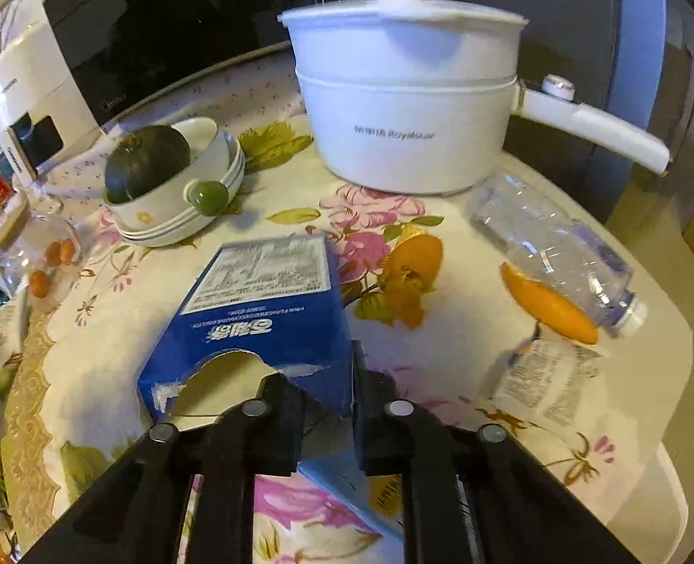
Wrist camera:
how far away is the point at (118, 150) from the point at (492, 329)
Report lengths in cm.
38.4 centimeters.

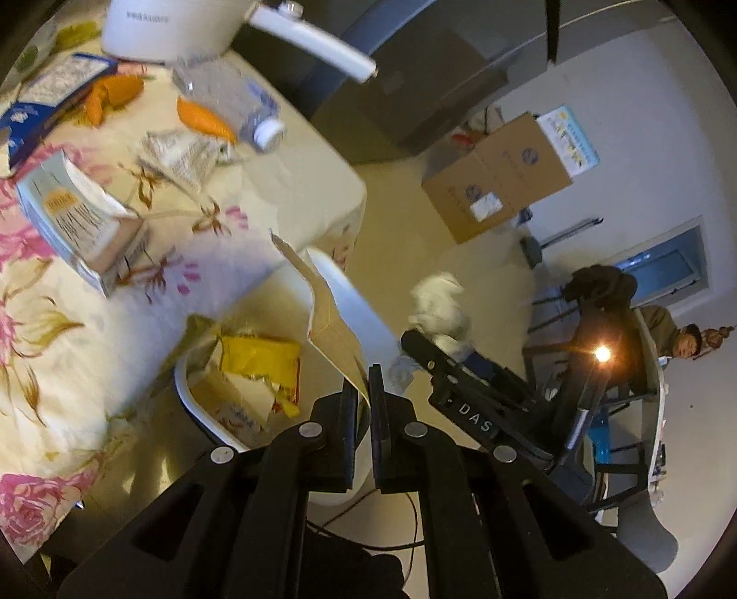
how far away is the point at (480, 426) from the point at (514, 437)
Report lengths in cm.
2.1 centimeters.

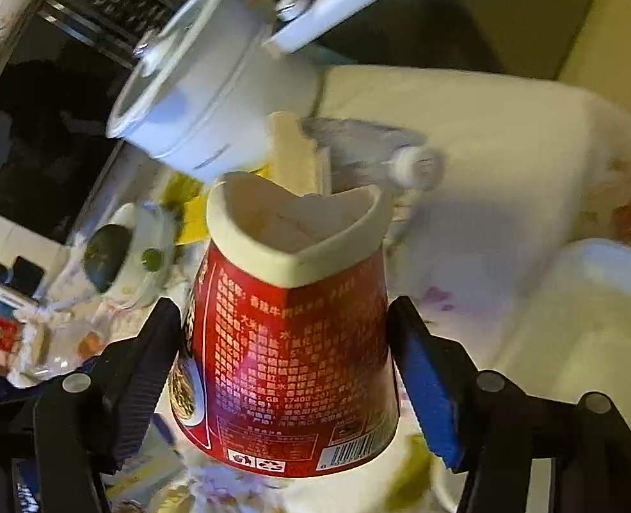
how far away is the point at (208, 413) from the point at (408, 246)
Report lengths in cm.
22.4 centimeters.

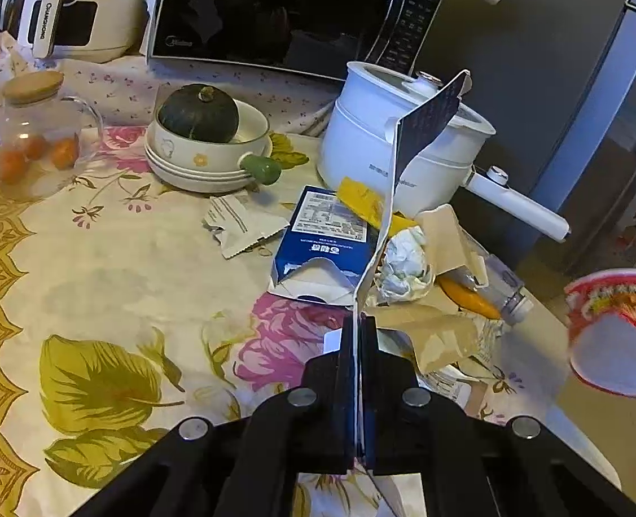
how far away is the point at (426, 230) from the point at (442, 232)
Report lengths in cm.
2.5 centimeters.

